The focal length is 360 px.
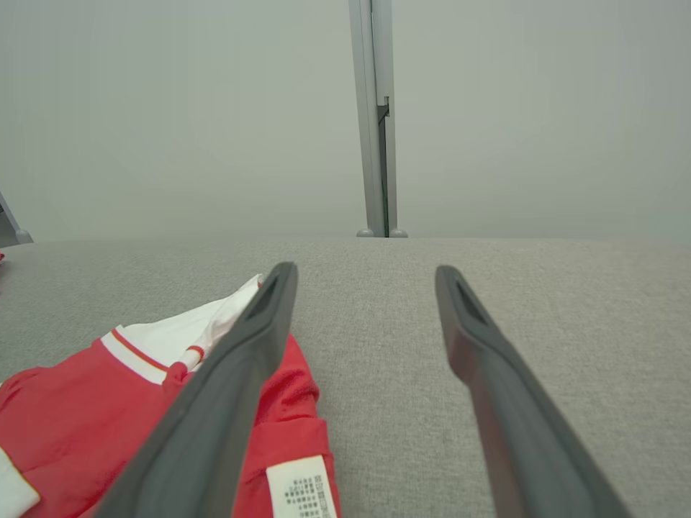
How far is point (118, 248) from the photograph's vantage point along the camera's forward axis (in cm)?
48.9

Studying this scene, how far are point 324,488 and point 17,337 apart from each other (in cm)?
32.6

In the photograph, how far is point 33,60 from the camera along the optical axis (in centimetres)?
71.2

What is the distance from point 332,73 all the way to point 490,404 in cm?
63.8

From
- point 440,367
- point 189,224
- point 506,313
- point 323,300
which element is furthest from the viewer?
point 189,224

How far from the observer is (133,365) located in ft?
0.792

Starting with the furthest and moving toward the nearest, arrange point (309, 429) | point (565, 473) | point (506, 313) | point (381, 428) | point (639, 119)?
point (639, 119)
point (506, 313)
point (381, 428)
point (309, 429)
point (565, 473)

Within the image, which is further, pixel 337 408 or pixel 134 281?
pixel 134 281

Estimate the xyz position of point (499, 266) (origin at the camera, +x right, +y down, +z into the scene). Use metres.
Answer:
(0.154, 0.007, 0.339)

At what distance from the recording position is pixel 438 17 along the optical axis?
520 mm

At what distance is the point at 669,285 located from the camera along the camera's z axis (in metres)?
0.285

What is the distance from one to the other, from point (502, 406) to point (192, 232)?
2.854 ft

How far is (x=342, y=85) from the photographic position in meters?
0.604

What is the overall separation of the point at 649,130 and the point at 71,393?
78.9 centimetres

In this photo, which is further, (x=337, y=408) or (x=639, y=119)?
(x=639, y=119)

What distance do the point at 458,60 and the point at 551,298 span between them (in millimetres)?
436

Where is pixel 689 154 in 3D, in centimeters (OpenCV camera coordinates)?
(57.2, -17.5, 52.2)

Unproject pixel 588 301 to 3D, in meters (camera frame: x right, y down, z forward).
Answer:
(0.204, 0.035, 0.277)

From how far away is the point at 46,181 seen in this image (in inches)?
33.88

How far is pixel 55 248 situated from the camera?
51.4 centimetres

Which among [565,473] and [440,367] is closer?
[565,473]

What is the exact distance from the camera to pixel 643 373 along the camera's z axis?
0.687 ft

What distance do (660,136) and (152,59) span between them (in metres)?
0.902
